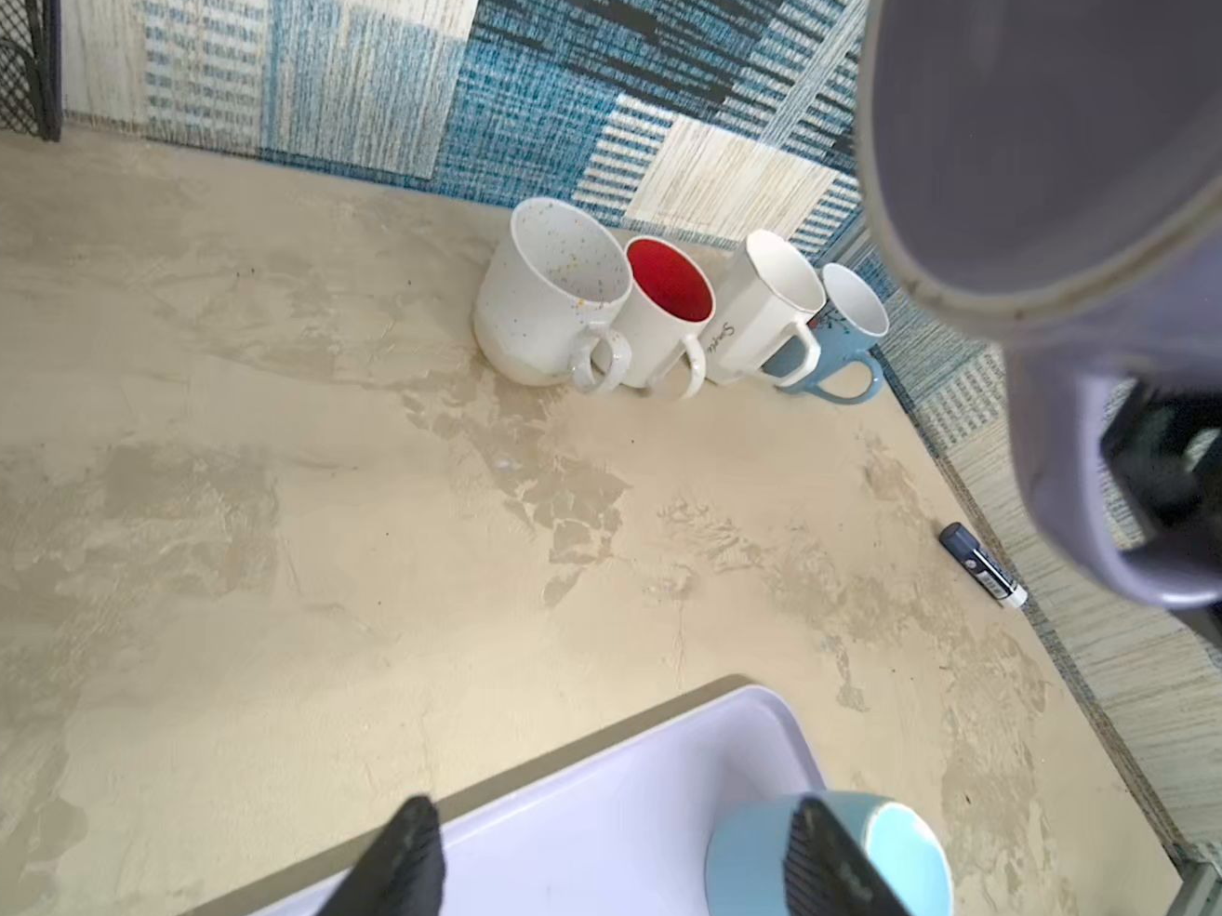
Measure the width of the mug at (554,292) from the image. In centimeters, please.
~9.8 centimeters
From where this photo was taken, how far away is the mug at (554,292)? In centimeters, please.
~38.6 centimeters
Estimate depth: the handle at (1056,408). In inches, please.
~3.3 inches
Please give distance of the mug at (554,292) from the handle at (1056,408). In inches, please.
~13.1 inches
